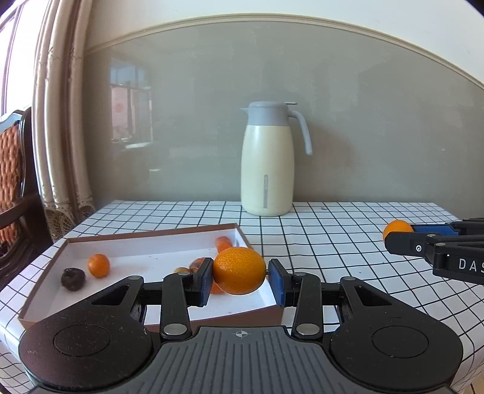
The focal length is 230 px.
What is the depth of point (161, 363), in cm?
4.5
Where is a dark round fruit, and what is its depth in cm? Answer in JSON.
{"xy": [73, 279], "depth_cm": 26.3}
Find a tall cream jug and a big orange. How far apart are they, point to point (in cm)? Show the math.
Tall cream jug: pixel (268, 164), depth ≈ 50.0 cm
Big orange: pixel (239, 270), depth ≈ 13.1 cm
Offset in the image plane ≈ 15.0 cm
Depth offset = 50.0 − 13.1 = 36.9 cm
Distance = √(offset in the image plane² + depth offset²) = √(15.0² + 36.9²) = 39.8 cm
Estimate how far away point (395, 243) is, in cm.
15.0
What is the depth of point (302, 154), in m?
0.62
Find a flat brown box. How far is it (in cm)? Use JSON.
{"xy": [151, 234], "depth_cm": 37.4}
